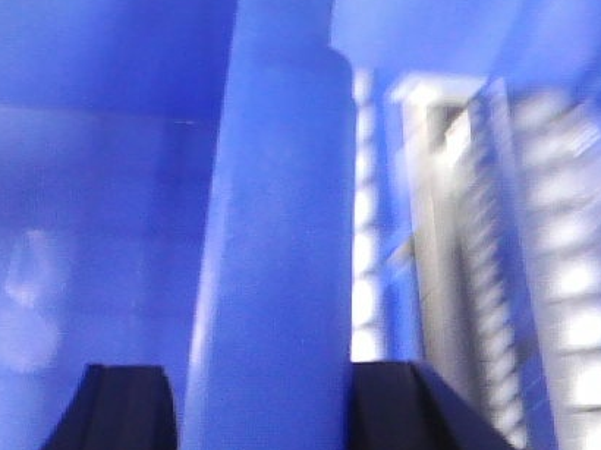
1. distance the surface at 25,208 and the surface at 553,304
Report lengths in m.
Looks like 0.31 metres.
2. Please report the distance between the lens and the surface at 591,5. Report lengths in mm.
Somewhere near 473 millimetres.
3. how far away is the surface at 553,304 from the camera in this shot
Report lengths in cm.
Approximately 45 centimetres.
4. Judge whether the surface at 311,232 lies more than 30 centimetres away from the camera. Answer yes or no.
No.
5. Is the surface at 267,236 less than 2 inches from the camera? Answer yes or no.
No.
